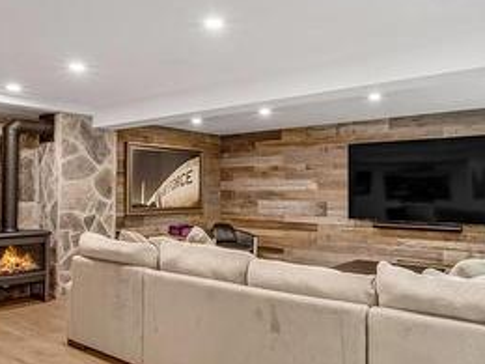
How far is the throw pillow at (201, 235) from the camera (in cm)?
438.3
